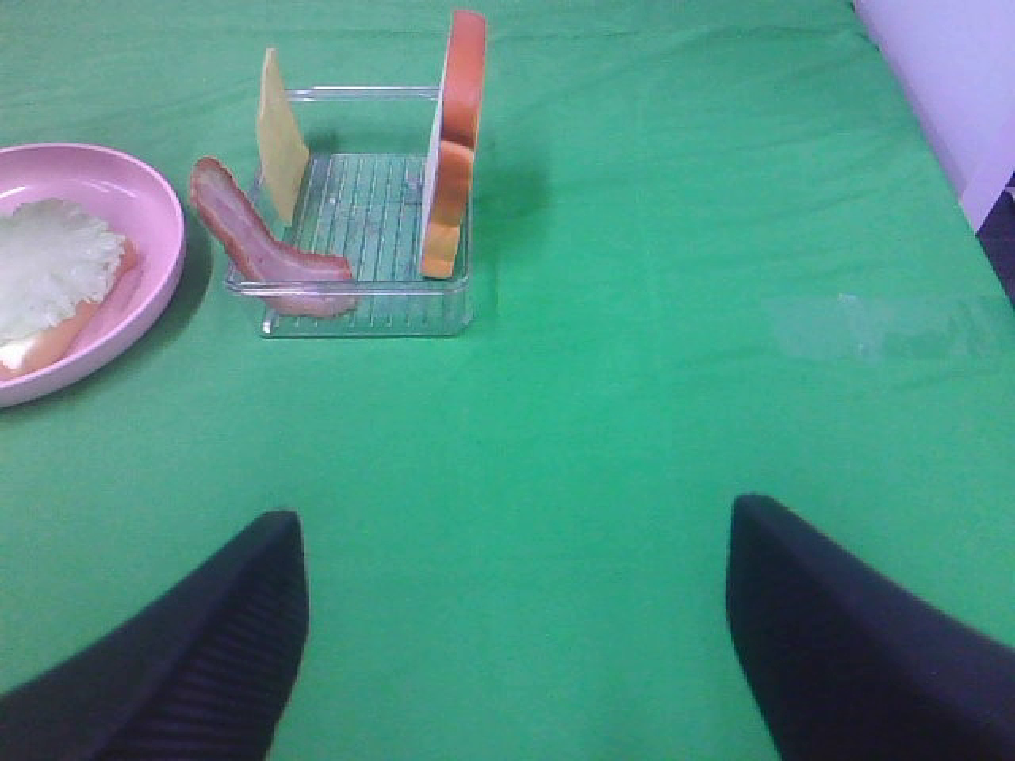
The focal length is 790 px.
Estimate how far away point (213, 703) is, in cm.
8.5
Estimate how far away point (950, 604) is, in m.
0.36
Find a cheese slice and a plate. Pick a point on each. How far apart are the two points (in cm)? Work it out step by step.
Cheese slice: pixel (283, 151), depth ~ 51.8 cm
Plate: pixel (118, 189), depth ~ 52.6 cm
Gap in the image plane ~ 11.3 cm
Depth gap = 52.6 - 51.8 = 0.8 cm
Distance = sqrt(gap in the image plane**2 + depth gap**2) = sqrt(11.3**2 + 0.8**2) = 11.3 cm
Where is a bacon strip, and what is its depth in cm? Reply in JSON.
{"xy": [265, 260], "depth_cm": 44.8}
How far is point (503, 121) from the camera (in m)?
0.60
